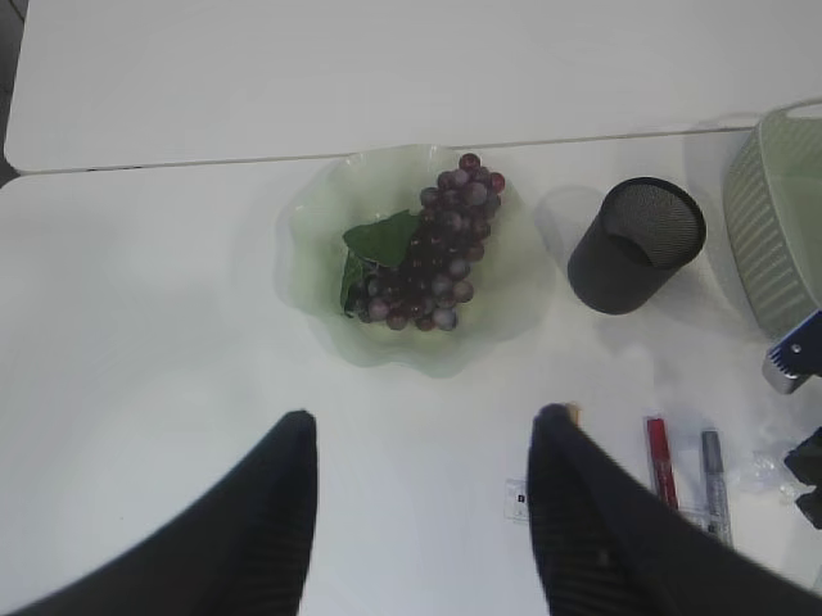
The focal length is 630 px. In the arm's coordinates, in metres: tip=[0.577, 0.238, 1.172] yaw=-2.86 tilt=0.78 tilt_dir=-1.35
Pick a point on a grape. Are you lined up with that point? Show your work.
Grape: at (464, 289)
Where the gripper would land if it went straight down: (383, 533)
Error right in the image ≈ 0.059 m
Error up in the image ≈ 0.184 m
Image right, in the arm's axes = (cos(yaw), sin(yaw)) = (cos(-2.86), sin(-2.86)) = (-0.961, -0.278)
Image up, in the arm's axes = (-sin(yaw), cos(yaw)) = (0.278, -0.961)
Move = error right × image right + error up × image up = 0.059 × (-0.961, -0.278) + 0.184 × (0.278, -0.961) = (-0.006, -0.193) m
New position = tip + move = (0.577, 0.238) + (-0.006, -0.193) = (0.571, 0.045) m
Distance to move = √((-0.006)² + (-0.193)²) = 0.193 m
Lined up (within 0.02 m)? 0.193 ≥ 0.02, so no
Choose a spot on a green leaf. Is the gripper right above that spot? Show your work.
Green leaf: at (380, 243)
Where the gripper would land if it went straight down: (383, 533)
Error right in the image ≈ -0.009 m
Error up in the image ≈ 0.227 m
Image right, in the arm's axes = (cos(yaw), sin(yaw)) = (cos(-2.86), sin(-2.86)) = (-0.961, -0.278)
Image up, in the arm's axes = (-sin(yaw), cos(yaw)) = (0.278, -0.961)
Move = error right × image right + error up × image up = -0.009 × (-0.961, -0.278) + 0.227 × (0.278, -0.961) = (0.072, -0.216) m
New position = tip + move = (0.577, 0.238) + (0.072, -0.216) = (0.649, 0.022) m
Distance to move = √(0.072² + (-0.216)²) = 0.228 m
Lined up (within 0.02 m)? 0.228 ≥ 0.02, so no
